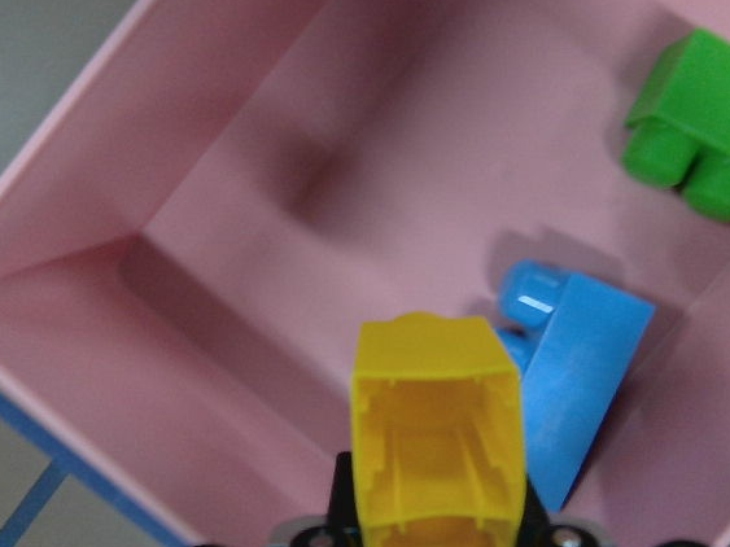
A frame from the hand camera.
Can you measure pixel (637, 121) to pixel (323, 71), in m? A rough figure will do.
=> About 0.14 m
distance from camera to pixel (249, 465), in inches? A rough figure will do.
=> About 9 in
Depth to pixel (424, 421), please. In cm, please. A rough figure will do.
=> About 14 cm
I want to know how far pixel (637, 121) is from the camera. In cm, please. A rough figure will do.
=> About 25 cm
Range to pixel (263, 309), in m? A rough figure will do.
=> About 0.28 m
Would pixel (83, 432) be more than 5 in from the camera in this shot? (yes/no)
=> Yes
